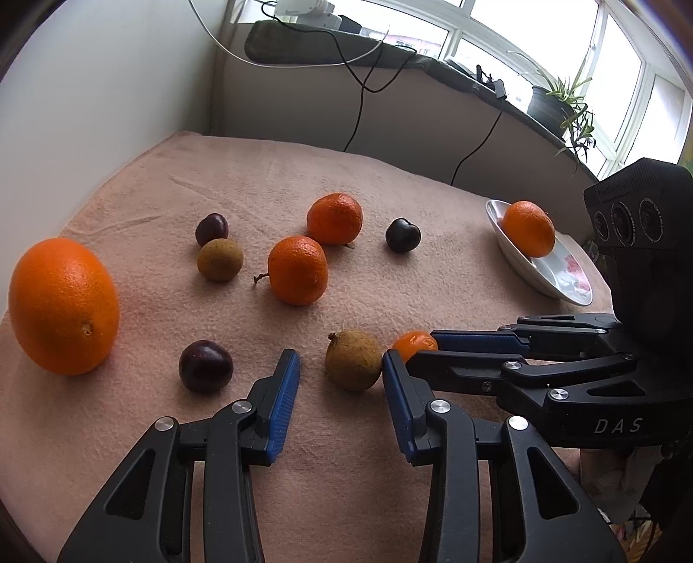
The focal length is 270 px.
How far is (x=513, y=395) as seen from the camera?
0.077m

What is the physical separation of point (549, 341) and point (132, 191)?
0.326 m

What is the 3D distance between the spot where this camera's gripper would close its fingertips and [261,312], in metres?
0.048

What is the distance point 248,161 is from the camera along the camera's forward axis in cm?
25.0

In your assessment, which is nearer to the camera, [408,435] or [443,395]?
[408,435]

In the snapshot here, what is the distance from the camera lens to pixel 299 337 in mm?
132

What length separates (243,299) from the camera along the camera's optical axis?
139 mm

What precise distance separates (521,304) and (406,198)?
164mm

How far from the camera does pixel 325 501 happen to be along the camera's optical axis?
0.081 meters

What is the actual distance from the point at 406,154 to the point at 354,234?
0.360 m

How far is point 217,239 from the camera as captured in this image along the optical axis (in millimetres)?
139

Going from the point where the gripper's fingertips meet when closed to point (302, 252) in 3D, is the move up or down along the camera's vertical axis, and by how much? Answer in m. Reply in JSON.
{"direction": "up", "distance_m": 0.053}

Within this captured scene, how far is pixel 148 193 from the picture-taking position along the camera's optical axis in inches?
7.01

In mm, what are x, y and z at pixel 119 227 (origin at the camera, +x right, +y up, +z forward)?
(-167, 46, 145)

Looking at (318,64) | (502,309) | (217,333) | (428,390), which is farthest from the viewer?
(318,64)

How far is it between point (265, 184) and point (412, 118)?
0.337 meters

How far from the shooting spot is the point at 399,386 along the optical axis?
91mm

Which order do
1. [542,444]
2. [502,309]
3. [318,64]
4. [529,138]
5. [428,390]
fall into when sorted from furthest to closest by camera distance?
[529,138], [318,64], [502,309], [428,390], [542,444]

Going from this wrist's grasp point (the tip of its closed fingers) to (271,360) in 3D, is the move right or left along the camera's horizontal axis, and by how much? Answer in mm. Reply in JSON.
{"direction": "left", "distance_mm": 33}

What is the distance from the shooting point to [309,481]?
0.086m

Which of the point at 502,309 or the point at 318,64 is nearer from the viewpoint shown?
the point at 502,309

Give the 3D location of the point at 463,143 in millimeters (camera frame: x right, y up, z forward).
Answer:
(241, 286, 431)

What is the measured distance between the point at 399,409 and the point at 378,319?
0.240 feet

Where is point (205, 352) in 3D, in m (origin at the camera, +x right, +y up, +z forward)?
(-0.055, -0.026, 0.096)

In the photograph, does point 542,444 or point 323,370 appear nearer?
point 542,444

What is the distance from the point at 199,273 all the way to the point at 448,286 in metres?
0.175

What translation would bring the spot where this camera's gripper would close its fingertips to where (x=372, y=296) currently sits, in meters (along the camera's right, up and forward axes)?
(0.020, 0.030, 0.035)
